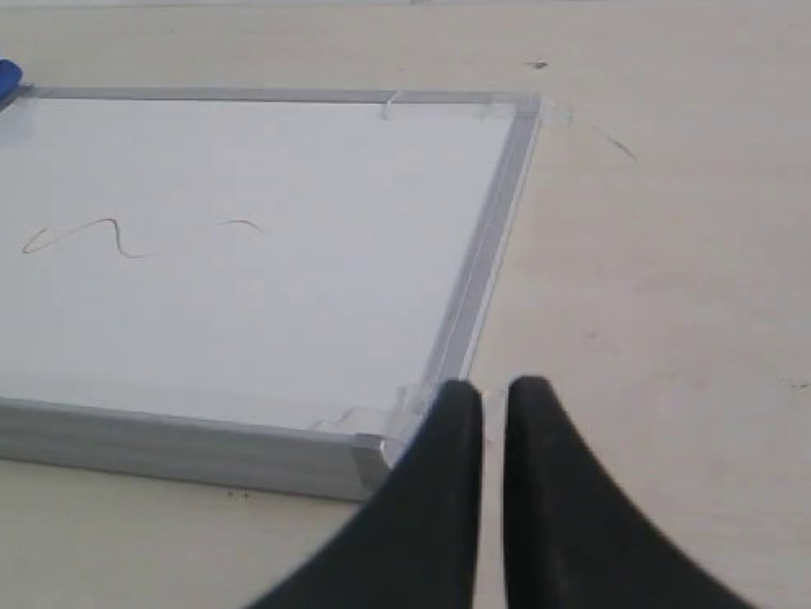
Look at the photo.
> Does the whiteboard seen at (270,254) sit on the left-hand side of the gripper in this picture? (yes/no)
yes
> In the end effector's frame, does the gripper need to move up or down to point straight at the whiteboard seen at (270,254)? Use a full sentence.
In the gripper's own frame, the vertical direction toward the whiteboard seen at (270,254) is down.
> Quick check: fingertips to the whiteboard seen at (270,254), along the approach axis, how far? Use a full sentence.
In the pointing direction, the distance still to close between the jaws and the whiteboard seen at (270,254) is 262 millimetres.
